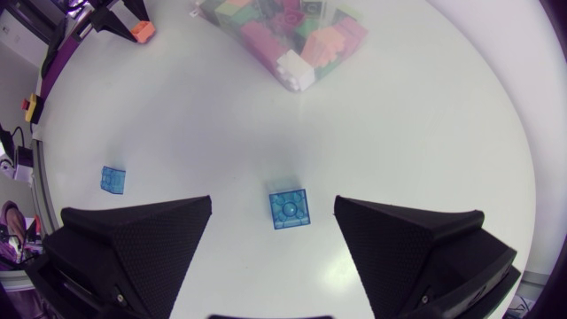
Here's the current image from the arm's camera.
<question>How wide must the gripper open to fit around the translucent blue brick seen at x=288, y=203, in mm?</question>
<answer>Approx. 30 mm.</answer>
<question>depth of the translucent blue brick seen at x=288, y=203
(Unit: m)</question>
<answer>Approx. 0.168 m.</answer>
